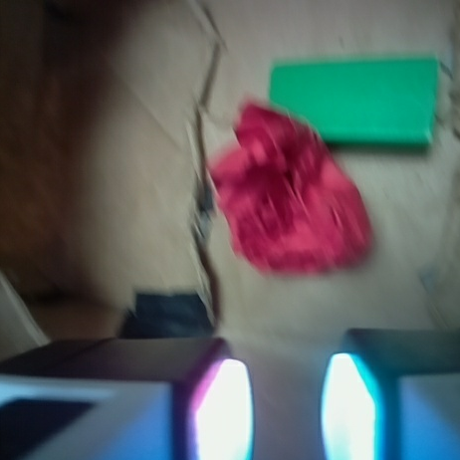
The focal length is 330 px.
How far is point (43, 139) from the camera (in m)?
0.17
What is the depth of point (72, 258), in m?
0.18
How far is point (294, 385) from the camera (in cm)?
14.3
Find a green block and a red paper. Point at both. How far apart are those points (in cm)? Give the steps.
Green block: at (359, 100), depth ≈ 11.6 cm
Red paper: at (291, 206), depth ≈ 11.6 cm
Gap across the image ≈ 4.6 cm
Depth gap = 11.6 − 11.6 = 0.0 cm
Distance = √(gap across the image² + depth gap²) = √(4.6² + 0.0²) = 4.6 cm
